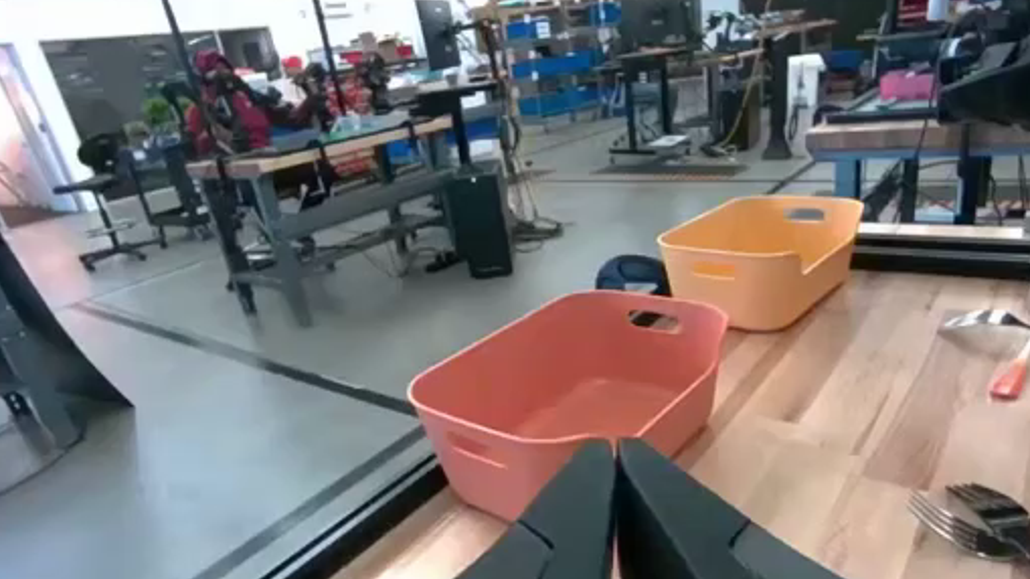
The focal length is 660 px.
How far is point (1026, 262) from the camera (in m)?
0.625
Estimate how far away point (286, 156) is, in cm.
311.4
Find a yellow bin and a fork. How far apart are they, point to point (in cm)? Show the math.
Yellow bin: at (765, 272), depth: about 57.0 cm
Fork: at (1008, 521), depth: about 33.2 cm
Gap in the image plane: about 16.6 cm
Depth gap = 57.0 - 33.2 = 23.8 cm
Distance = sqrt(gap in the image plane^2 + depth gap^2) = sqrt(16.6^2 + 23.8^2) = 29.0 cm
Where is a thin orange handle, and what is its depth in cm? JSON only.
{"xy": [1008, 387], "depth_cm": 46.2}
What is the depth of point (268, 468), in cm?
218.4
